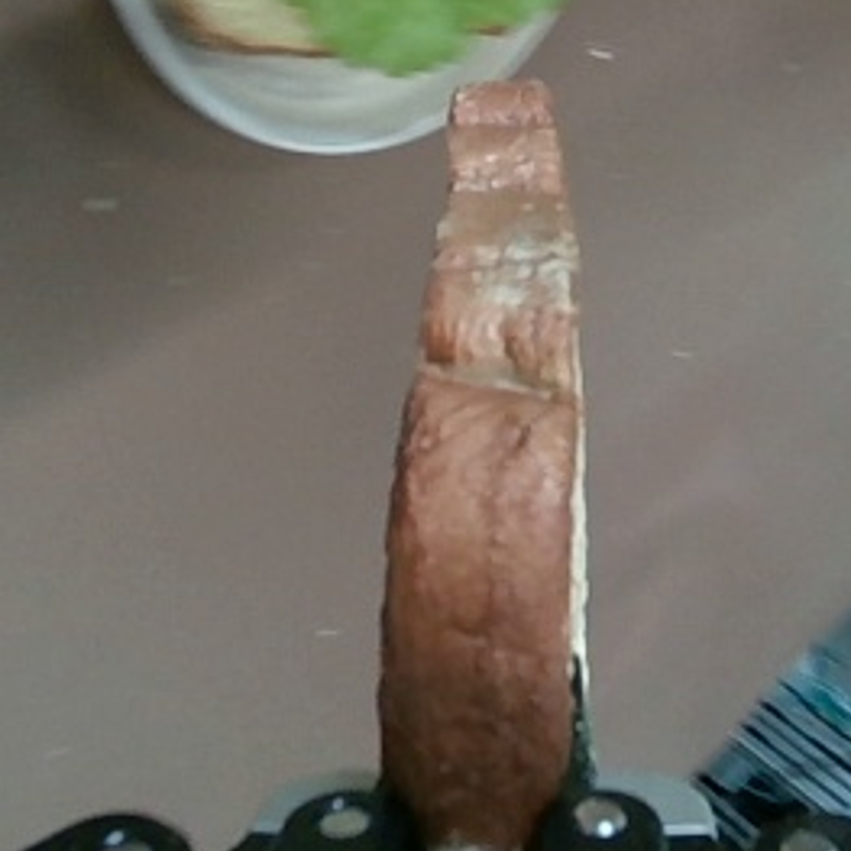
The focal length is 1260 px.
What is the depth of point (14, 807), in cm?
49.0
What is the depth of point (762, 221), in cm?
70.9
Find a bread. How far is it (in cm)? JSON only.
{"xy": [486, 499], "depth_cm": 11.4}
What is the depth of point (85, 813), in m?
0.52
